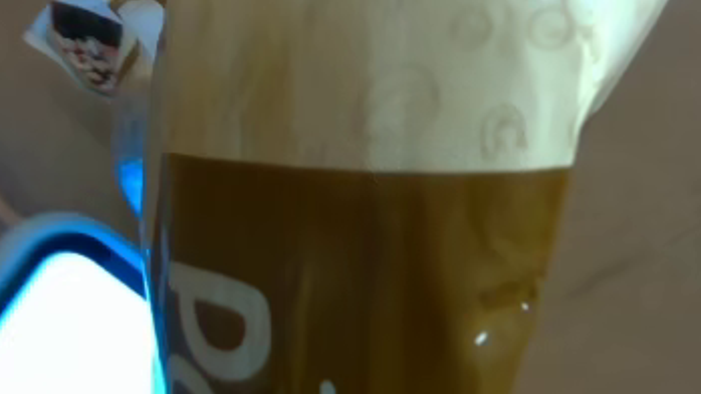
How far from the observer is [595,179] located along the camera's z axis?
226mm

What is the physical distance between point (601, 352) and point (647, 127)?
0.292 ft

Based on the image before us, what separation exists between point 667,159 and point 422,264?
0.19 m

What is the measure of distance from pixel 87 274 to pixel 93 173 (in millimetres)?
108

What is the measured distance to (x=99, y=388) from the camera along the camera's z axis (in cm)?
18.3

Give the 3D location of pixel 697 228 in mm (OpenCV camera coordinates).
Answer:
(117, 10, 223)

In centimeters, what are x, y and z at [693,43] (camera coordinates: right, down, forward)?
(10.6, -4.7, 20.1)

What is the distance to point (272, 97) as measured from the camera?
0.185 ft

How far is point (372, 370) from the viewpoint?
0.191ft

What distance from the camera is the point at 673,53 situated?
20.3 cm

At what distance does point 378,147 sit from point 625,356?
22.7cm

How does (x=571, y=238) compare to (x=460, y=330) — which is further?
(x=571, y=238)

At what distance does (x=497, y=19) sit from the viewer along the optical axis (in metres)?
0.06

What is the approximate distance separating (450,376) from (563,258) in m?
0.19

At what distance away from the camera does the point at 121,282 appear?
0.20 m

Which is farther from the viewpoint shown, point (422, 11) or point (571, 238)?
point (571, 238)

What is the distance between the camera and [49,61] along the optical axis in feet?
0.88

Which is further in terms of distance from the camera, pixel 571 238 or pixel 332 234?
pixel 571 238

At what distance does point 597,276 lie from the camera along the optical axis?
0.786 feet

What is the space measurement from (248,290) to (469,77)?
27 mm

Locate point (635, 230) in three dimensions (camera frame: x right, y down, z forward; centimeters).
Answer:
(9.8, 1.1, 22.9)
